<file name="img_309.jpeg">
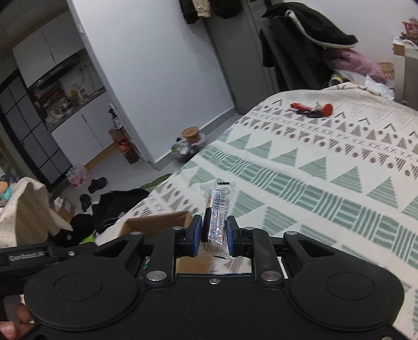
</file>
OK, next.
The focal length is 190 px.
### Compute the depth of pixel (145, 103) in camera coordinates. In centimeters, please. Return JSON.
{"answer_cm": 131}

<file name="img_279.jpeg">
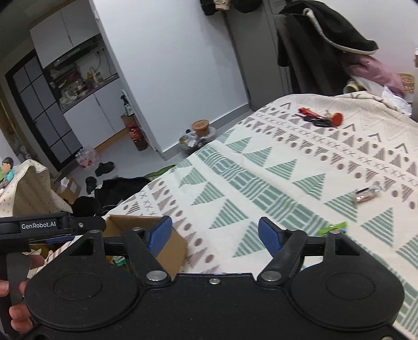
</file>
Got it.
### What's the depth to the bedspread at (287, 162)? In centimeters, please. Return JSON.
{"answer_cm": 43}

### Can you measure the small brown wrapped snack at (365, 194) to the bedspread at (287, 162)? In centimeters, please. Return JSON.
{"answer_cm": 20}

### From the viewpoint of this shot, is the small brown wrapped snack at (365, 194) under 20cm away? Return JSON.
{"answer": false}

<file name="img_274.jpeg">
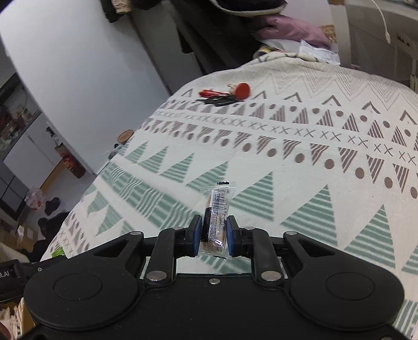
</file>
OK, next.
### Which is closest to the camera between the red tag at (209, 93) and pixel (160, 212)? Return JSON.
{"answer": "pixel (160, 212)"}

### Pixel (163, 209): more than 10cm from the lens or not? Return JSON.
{"answer": true}

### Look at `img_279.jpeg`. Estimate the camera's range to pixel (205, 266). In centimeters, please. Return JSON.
{"answer_cm": 30}

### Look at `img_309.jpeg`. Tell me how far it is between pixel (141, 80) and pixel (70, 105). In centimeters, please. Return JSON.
{"answer_cm": 152}

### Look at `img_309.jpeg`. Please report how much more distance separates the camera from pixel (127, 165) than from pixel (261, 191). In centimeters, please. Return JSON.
{"answer_cm": 141}

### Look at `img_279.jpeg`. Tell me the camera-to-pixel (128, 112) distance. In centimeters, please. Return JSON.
{"answer_cm": 154}

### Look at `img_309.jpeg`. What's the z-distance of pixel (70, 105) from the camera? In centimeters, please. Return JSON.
{"answer_cm": 191}

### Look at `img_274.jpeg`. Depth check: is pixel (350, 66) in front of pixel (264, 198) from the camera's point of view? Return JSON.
{"answer": false}

